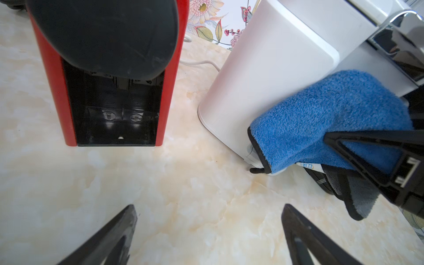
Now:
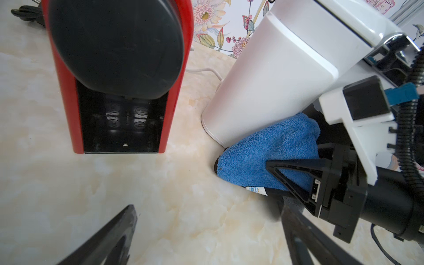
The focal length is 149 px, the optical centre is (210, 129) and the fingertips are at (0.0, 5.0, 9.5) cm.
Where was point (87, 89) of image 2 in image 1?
[74, 69]
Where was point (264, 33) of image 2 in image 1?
[261, 14]
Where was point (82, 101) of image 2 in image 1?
[73, 89]
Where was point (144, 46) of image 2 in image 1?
[133, 16]
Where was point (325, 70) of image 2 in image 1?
[325, 53]
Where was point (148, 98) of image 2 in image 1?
[141, 79]
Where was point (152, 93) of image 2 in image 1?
[145, 74]
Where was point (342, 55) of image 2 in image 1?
[344, 36]
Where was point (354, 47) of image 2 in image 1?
[357, 26]
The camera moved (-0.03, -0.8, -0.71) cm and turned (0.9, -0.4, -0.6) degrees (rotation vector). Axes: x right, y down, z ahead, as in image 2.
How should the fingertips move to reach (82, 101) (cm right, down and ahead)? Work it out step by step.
Same point in image 1: (73, 89)
Lens distortion: small, but non-square pixels can throw off triangulation
Depth ≈ 12.6 cm
Right of the camera ≈ -10.8 cm
Down from the camera ≈ -2.2 cm
Offset = (right, down, depth) − fingertips = (-10.8, -2.2, 12.6) − (0.0, 5.0, 9.5) = (-10.8, -7.2, 3.1) cm
Is that point where the fingertips would close? no
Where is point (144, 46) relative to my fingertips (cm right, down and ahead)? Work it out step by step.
Same point in image 1: (133, 16)
Lens distortion: small
Without the rotation = (133, 16) rotated by (-0.9, 0.4, 0.6) degrees = (136, 19)
Shift in y = 19 − 46 = -27 px
Pixels from centre = 19 − 129 = -110 px
Depth = (focal length × move down − pixels from centre × move ahead) / shift = (149 × (-0.8) − (-110) × (-0.71)) / (-27) = (-119.2 − 78.1) / (-27) = -197.3 / (-27) = 7.3 cm
Right of the camera ≈ -3.2 cm
Down from the camera ≈ -3.8 cm
Offset = (right, down, depth) − fingertips = (-3.2, -3.8, 7.3) − (0.0, 5.0, 9.5) = (-3.2, -8.8, -2.2) cm
Is that point where the fingertips would close? no
